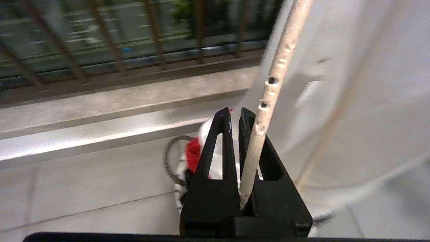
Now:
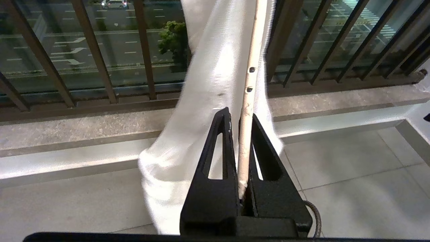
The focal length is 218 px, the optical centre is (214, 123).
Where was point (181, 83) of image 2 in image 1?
[192, 51]
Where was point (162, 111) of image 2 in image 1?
[174, 81]
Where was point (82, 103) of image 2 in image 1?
[95, 78]
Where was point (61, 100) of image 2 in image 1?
[75, 76]
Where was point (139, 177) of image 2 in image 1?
[159, 148]
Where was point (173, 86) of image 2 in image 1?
[183, 55]
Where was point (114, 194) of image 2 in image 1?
[136, 165]
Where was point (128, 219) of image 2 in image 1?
[151, 187]
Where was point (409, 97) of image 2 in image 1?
out of view
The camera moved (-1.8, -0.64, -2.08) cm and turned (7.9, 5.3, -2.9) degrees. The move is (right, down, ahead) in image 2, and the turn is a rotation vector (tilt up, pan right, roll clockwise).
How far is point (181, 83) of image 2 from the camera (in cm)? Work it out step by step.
In image 1: (192, 51)
Lens distortion: small
Without the rotation = (192, 51) rotated by (-7.9, -5.3, 2.9) degrees = (175, 81)
Shift in x = 175 - 181 = -6 px, too small to triangulate
Depth by eye ≈ 79.2 cm
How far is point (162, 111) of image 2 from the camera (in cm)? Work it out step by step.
In image 1: (174, 81)
Lens distortion: small
Without the rotation = (174, 81) rotated by (-7.9, -5.3, 2.9) degrees = (155, 109)
Shift in x = 155 - 162 = -7 px, too small to triangulate
Depth by eye ≈ 80.5 cm
